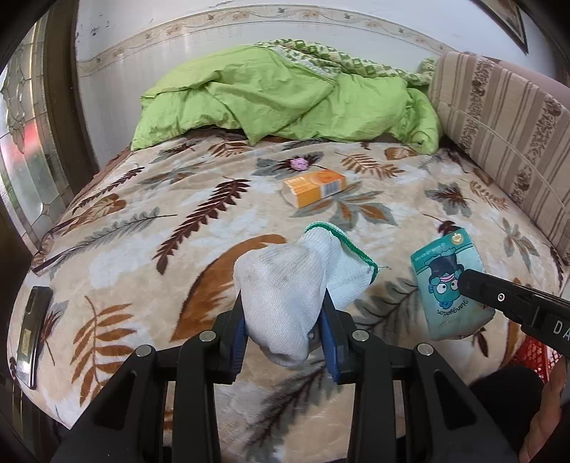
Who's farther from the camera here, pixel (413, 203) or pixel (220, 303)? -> pixel (413, 203)
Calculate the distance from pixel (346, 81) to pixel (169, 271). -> about 76.2 cm
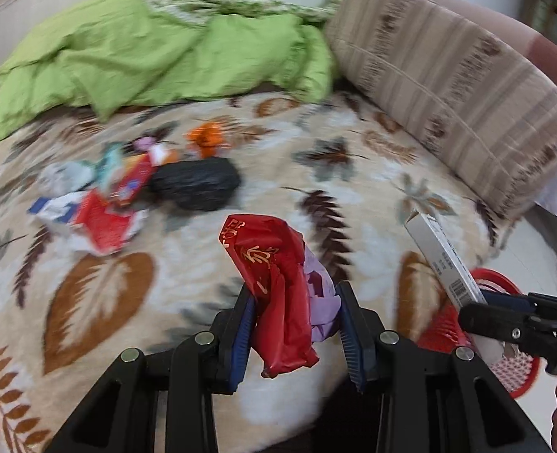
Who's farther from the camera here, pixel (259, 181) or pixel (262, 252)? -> pixel (259, 181)
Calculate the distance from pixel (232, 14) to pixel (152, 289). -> about 81.2 cm
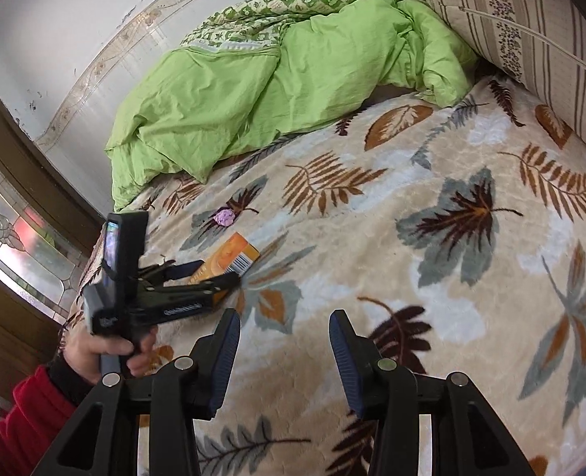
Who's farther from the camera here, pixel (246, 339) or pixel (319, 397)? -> pixel (246, 339)
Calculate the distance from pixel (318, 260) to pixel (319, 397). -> about 14.6 cm
